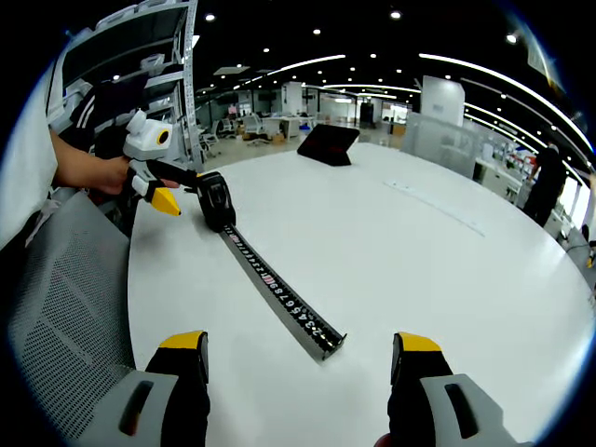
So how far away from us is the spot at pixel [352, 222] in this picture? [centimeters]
31.3
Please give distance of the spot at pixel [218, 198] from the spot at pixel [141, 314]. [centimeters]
19.7
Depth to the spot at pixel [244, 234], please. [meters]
0.290
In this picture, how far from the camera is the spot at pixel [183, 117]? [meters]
0.969
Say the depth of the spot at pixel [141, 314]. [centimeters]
16.5
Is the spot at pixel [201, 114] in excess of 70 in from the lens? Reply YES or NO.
YES.
